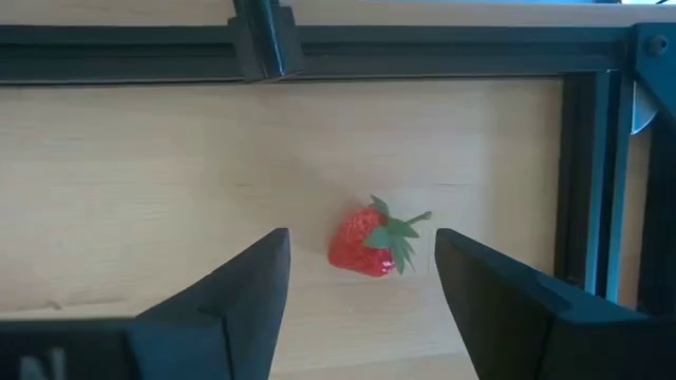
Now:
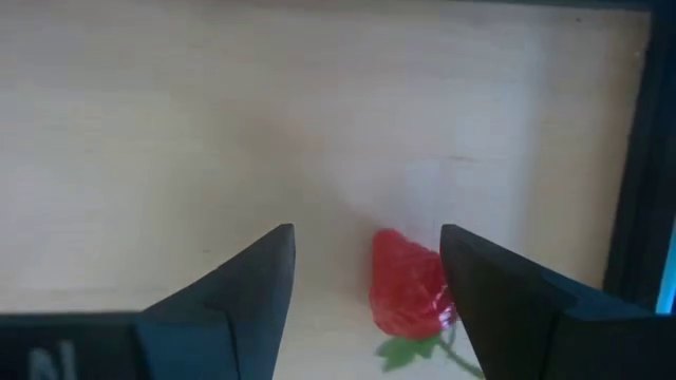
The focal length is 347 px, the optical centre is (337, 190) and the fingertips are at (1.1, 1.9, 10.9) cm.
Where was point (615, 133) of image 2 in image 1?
[548, 164]
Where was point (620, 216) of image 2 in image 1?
[559, 220]
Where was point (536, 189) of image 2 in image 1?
[496, 203]
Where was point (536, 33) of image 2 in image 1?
[483, 98]
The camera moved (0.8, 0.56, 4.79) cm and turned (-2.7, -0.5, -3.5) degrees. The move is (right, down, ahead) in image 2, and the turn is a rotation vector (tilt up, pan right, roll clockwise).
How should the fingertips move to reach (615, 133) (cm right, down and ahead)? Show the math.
Match in image 1: (548, 164)
Lens distortion: small
Without the rotation = (548, 164) rotated by (2.7, 0.5, 3.5) degrees = (555, 160)
Disparity in x = 555 - 615 = -60 px
Pixels from centre = 555 - 337 = 218 px
Depth = (focal length * move right - pixels from centre * move ahead) / disparity = (347 * 0.8 - 218 * 4.79) / (-60) = (277.6 - 1044.22) / (-60) = -766.62 / (-60) = 12.8 cm
Right of the camera = (x - centre x) * depth / focal length = (615 - 337) * 12.8 / 347 = 10.3 cm
Down from the camera = (y - centre y) * depth / focal length = (133 - 190) * 12.8 / 347 = -2.1 cm
Offset = (right, down, depth) - fingertips = (10.3, -2.1, 12.8) - (1.1, 1.9, 10.9) = (9.2, -4.0, 1.9) cm
Would closing now pinch that exact spot? no
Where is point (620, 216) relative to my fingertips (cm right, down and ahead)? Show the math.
Match in image 1: (559, 220)
Lens distortion: small
Without the rotation = (559, 220) rotated by (2.7, 0.5, 3.5) degrees = (561, 217)
Disparity in x = 561 - 620 = -59 px
Pixels from centre = 561 - 337 = 224 px
Depth = (focal length * move right - pixels from centre * move ahead) / disparity = (347 * 0.8 - 224 * 4.79) / (-59) = (277.6 - 1072.96) / (-59) = -795.36 / (-59) = 13.5 cm
Right of the camera ~ 11.2 cm
Down from the camera ~ 1.0 cm
Offset = (right, down, depth) - fingertips = (11.2, 1.0, 13.5) - (1.1, 1.9, 10.9) = (10.1, -0.9, 2.6) cm
Would closing now pinch that exact spot? no
